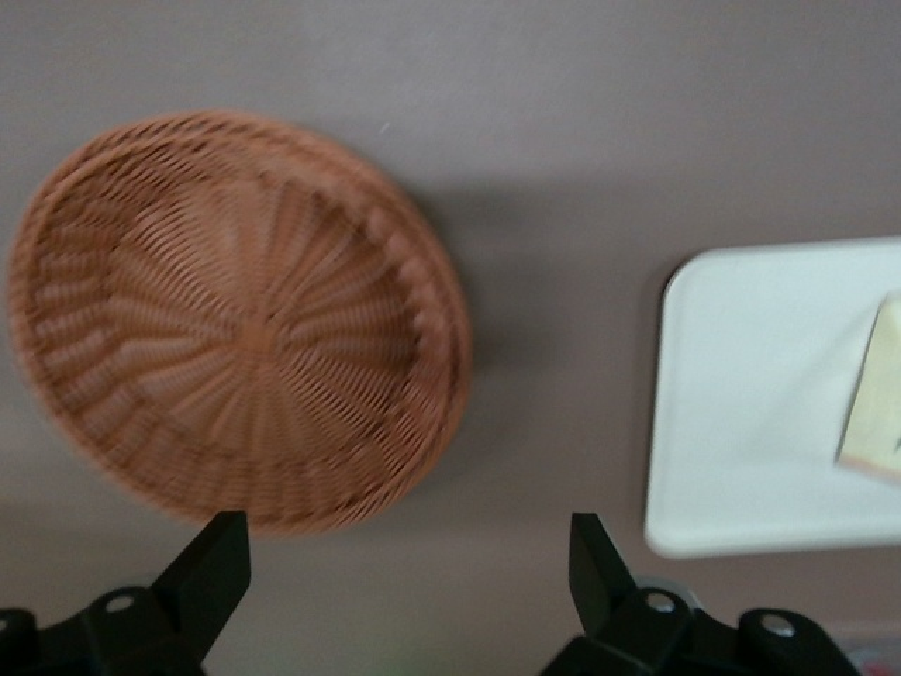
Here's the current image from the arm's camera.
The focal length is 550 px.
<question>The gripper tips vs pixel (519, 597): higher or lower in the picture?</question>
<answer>higher</answer>
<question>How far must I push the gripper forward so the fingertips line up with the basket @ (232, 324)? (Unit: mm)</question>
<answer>232 mm</answer>
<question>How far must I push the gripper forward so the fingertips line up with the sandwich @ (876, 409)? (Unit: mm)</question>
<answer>260 mm</answer>
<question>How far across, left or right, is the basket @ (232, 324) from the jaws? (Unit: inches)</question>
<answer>left: 5.7 in</answer>
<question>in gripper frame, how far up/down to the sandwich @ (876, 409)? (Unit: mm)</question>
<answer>down: 42 mm</answer>
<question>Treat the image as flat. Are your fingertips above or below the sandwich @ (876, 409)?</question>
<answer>below</answer>
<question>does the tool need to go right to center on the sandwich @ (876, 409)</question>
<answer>yes</answer>
